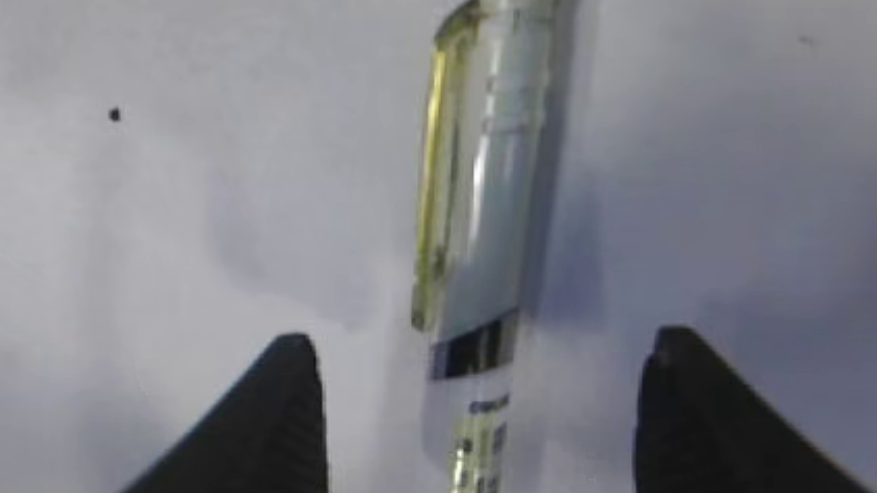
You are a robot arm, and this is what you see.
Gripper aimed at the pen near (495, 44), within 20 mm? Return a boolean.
False
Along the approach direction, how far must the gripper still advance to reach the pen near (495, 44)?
2.2 cm
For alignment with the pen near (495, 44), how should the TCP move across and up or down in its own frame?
0.3 cm right, 3.2 cm up
